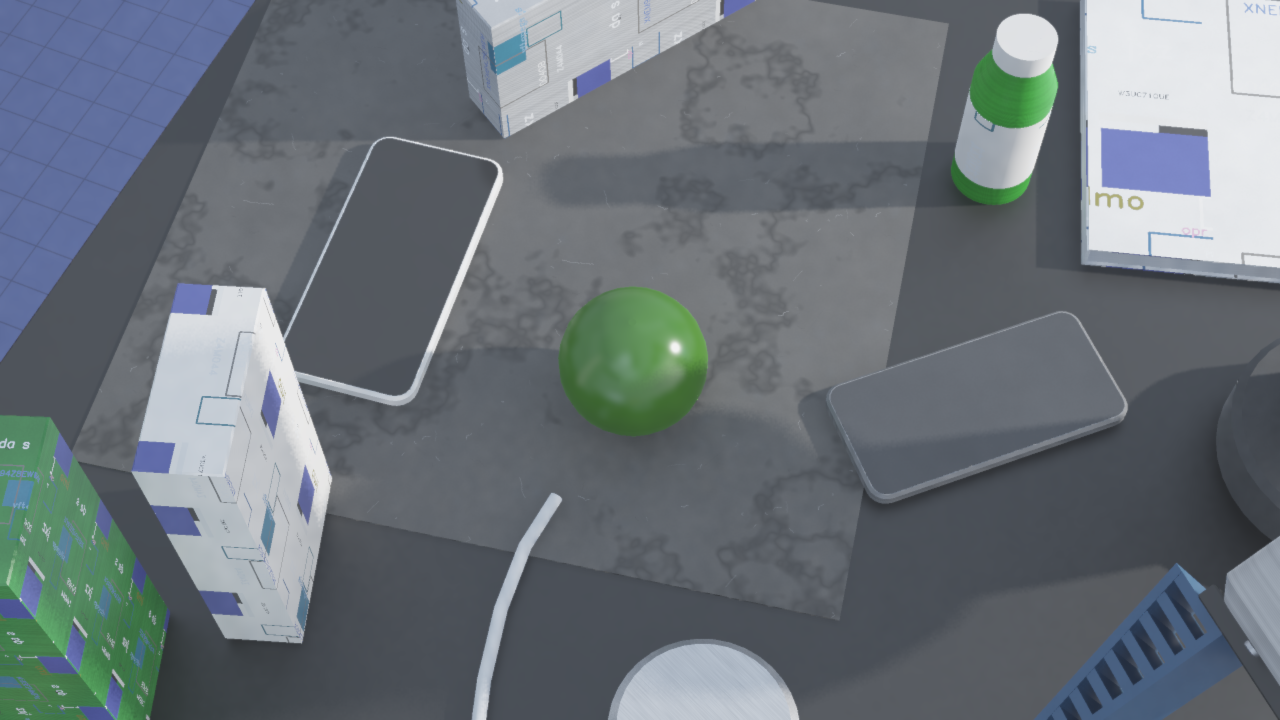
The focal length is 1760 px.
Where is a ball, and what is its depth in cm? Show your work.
Position in the image: (633, 361)
Edge pixels: (566, 328), (699, 394)
Apparent size = √((699 − 566)² + (394 − 328)²) = 148 px
Physical size ≈ 7.2 cm
Distance = focal length × physical size / apparent size = 1760 × 7.2 / 148 = 85.6 cm
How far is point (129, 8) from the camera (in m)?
2.12
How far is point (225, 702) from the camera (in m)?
0.82
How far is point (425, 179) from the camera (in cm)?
95.8
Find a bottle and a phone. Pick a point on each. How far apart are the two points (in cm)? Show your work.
Bottle: pixel (1007, 112), depth ≈ 89.1 cm
Phone: pixel (974, 406), depth ≈ 88.4 cm
Offset in the image plane ≈ 14.9 cm
Depth offset = 89.1 − 88.4 = 0.7 cm
Distance = √(offset in the image plane² + depth offset²) = √(14.9² + 0.7²) = 14.9 cm
